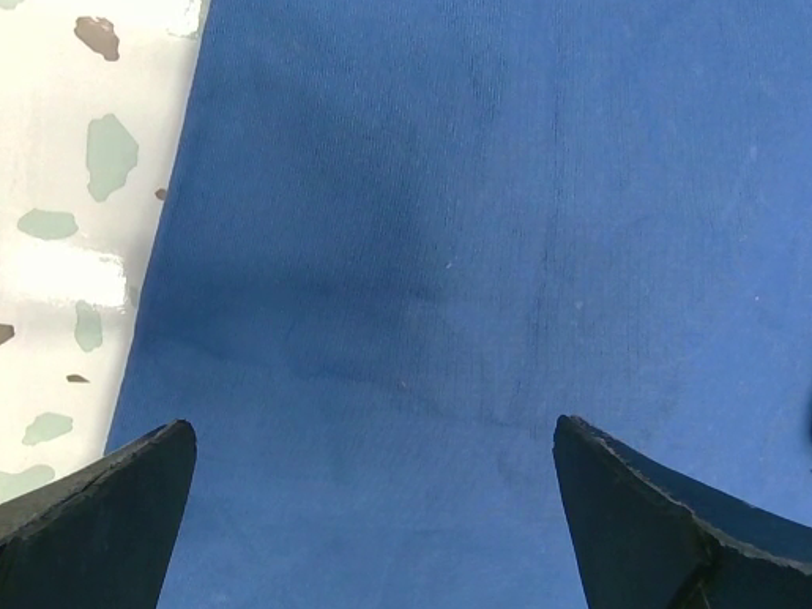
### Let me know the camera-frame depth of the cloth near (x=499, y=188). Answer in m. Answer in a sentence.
The cloth sits about 0.182 m away.

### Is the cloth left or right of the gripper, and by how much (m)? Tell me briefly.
From here, 0.035 m right.

